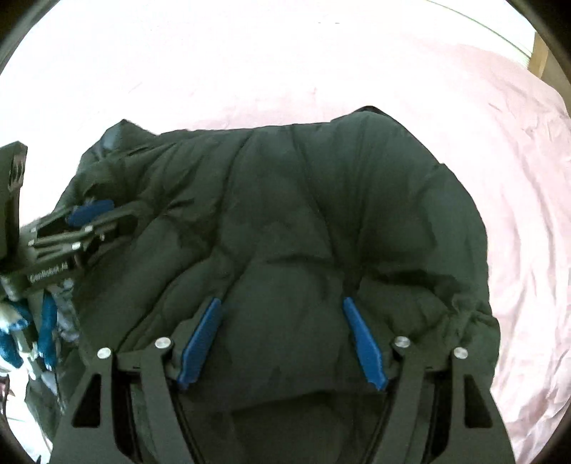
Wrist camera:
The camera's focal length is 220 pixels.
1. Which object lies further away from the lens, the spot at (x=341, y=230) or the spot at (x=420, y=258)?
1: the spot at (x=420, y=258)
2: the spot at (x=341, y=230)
2
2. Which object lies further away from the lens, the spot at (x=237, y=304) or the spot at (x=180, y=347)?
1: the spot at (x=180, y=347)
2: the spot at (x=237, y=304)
2
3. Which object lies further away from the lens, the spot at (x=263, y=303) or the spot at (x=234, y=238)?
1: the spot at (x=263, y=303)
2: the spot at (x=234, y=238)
2
